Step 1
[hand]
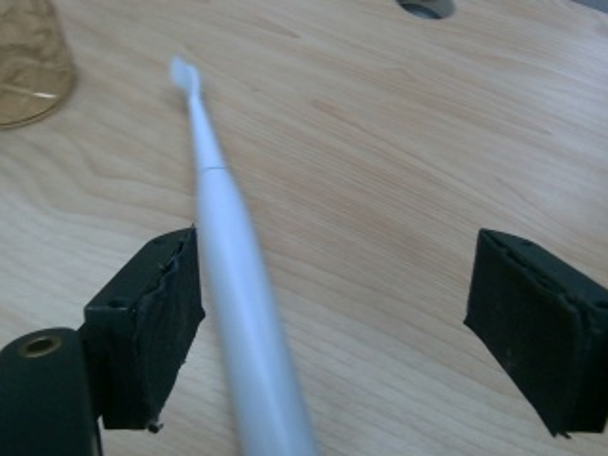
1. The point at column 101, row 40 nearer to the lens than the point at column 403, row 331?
no
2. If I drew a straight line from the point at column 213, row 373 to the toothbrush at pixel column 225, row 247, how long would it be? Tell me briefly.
Close to 0.05 meters.
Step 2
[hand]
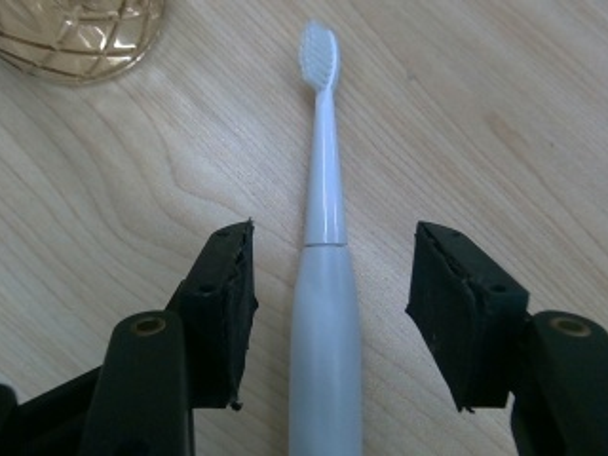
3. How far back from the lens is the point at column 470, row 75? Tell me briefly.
I'd estimate 0.17 meters.
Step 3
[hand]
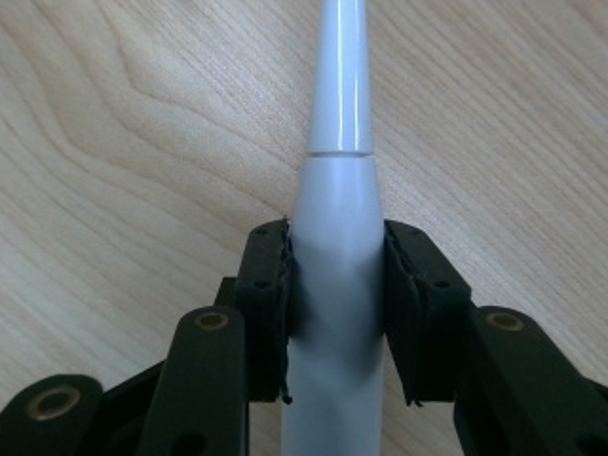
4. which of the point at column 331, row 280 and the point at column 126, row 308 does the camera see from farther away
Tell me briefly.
The point at column 126, row 308 is further.
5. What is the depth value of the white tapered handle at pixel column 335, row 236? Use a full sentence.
The white tapered handle at pixel column 335, row 236 sits about 0.09 meters away.
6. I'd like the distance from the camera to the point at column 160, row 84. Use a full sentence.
The camera is 0.12 meters from the point at column 160, row 84.
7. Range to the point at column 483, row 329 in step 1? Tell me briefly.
0.09 meters, roughly.
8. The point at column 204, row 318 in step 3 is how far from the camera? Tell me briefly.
Around 0.07 meters.
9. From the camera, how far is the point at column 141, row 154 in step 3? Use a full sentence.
The camera is 0.12 meters from the point at column 141, row 154 in step 3.
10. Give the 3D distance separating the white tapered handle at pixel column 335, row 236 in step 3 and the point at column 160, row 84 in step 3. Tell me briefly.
About 0.07 meters apart.
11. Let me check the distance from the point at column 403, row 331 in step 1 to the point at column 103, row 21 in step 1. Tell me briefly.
approx 0.26 meters
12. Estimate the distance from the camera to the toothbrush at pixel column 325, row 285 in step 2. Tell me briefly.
The depth is 0.14 meters.
